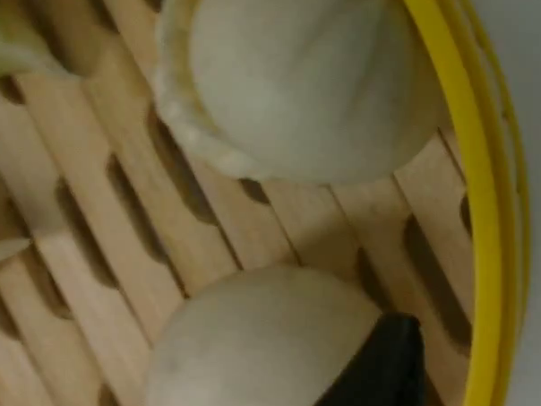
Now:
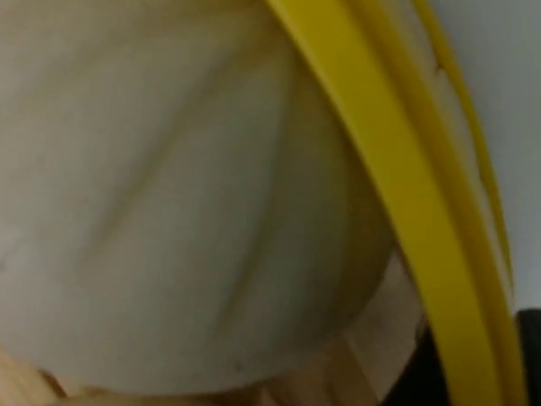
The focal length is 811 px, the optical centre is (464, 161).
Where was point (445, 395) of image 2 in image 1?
on the gripper
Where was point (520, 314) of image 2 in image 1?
on the gripper
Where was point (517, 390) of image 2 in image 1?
on the gripper
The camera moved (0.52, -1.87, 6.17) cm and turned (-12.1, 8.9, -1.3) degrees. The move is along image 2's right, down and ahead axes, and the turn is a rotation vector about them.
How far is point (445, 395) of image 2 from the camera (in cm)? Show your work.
In image 1: it moves with the camera, so can't triangulate
Depth ≈ 9.0 cm
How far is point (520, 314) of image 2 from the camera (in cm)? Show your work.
In image 1: it moves with the camera, so can't triangulate
Depth ≈ 11.6 cm
